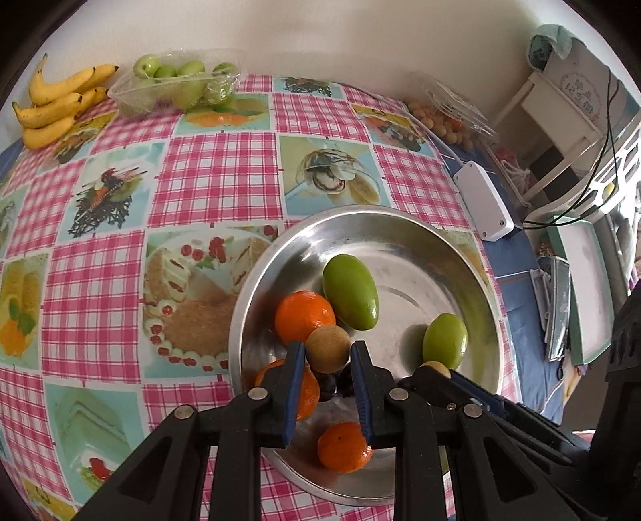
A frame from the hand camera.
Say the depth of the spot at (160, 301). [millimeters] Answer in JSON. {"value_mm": 155}
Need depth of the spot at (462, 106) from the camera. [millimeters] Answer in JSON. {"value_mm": 294}
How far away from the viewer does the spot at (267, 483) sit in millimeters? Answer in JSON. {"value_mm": 128}
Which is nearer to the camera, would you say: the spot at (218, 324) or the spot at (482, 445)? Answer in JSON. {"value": "spot at (482, 445)"}
